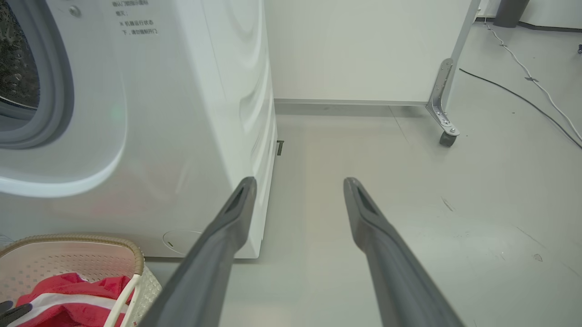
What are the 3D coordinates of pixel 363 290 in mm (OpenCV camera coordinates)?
(132, 233, 404)

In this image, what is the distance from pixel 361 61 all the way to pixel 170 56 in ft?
2.181

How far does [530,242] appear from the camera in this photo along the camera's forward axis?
1.498 feet

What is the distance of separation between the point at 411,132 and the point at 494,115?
39.2 centimetres

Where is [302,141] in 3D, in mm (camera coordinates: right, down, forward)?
(40, -72, 758)

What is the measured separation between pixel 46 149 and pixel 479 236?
0.774 meters

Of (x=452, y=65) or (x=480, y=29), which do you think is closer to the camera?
(x=452, y=65)

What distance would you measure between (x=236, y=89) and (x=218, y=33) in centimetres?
7.3

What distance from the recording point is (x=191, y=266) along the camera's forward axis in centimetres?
5.9

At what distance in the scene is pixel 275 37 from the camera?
676 millimetres

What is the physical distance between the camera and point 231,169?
271mm

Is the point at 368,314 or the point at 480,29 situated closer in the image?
the point at 368,314

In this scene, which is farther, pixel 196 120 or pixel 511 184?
pixel 511 184

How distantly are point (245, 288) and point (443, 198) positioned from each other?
1.680 ft

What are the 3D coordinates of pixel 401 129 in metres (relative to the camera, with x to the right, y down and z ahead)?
(0.395, -0.120, 0.799)

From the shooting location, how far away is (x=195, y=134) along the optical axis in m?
0.226

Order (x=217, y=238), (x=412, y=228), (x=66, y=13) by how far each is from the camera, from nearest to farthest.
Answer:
(x=217, y=238) < (x=66, y=13) < (x=412, y=228)

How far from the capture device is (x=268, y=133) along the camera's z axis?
558mm

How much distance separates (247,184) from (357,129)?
2.501 ft

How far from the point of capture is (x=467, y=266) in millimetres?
428

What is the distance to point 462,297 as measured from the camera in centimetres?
38.8

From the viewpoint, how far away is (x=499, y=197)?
553 mm

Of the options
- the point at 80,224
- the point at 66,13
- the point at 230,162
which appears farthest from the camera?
the point at 80,224
